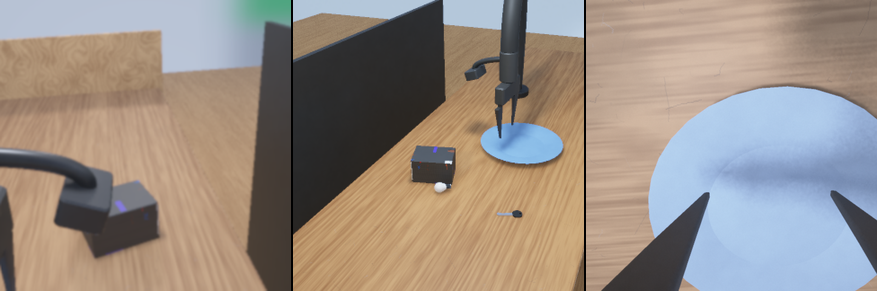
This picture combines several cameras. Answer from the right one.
Could you tell me how far apart the plate at <781, 190> and the surface at <808, 3> really are (inches)? Leave out the unit. -> 5.5
Depth reading at the plate at <781, 190> (inches)? Leave out the unit. -> 7.7
How much distance separates the camera from the surface at <846, 40> (inches)? Leave out the unit. -> 6.2
does the surface at <864, 102> sit further than 4 inches away from the lens
(yes/no) -> yes
